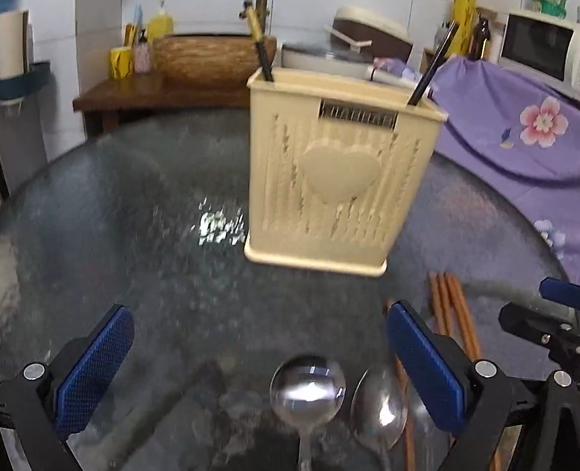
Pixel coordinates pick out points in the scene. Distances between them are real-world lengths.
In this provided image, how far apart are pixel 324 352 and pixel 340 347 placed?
0.014 metres

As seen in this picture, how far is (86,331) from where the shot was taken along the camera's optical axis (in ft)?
0.641

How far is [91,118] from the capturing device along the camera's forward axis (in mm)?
780

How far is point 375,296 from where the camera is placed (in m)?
0.269

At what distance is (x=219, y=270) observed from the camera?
271 millimetres

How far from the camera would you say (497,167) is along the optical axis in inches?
27.38

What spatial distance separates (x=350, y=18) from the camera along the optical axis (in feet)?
2.867

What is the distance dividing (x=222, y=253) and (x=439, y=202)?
1.047ft

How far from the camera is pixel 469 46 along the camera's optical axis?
3.109ft

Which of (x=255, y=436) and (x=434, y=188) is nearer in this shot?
(x=255, y=436)

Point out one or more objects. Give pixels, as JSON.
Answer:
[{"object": "glass counter", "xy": [139, 228]}]

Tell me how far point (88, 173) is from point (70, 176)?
29mm

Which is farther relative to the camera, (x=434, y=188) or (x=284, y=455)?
(x=434, y=188)

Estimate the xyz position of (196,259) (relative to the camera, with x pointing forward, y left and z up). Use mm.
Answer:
(278, 84, -23)

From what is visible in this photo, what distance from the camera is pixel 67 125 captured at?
754 mm

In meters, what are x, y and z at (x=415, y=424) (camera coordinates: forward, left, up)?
(0.176, -0.088, -0.130)

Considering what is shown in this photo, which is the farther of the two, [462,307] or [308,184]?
[462,307]

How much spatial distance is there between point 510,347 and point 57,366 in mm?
326
